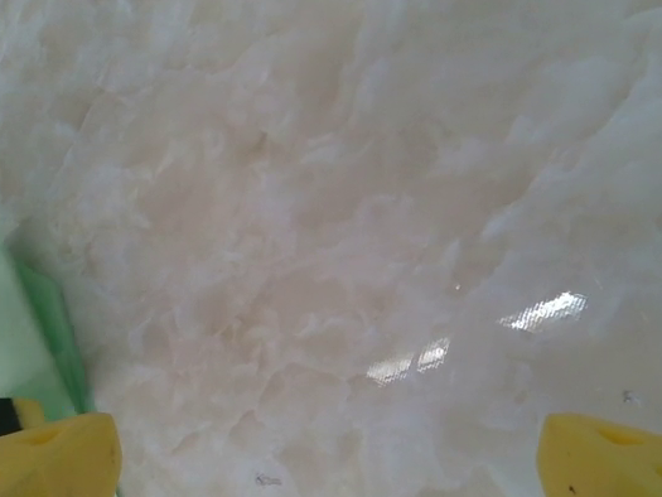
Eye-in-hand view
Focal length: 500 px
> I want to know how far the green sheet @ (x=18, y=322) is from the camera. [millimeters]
318 millimeters
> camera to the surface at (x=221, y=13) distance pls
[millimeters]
255 millimeters
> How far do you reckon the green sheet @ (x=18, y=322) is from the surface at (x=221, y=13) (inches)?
9.2 inches
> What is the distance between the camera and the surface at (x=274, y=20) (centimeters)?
23.9 centimeters
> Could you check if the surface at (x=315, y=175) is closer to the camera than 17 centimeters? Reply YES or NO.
NO
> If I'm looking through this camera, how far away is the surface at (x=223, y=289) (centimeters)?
24.0 centimeters
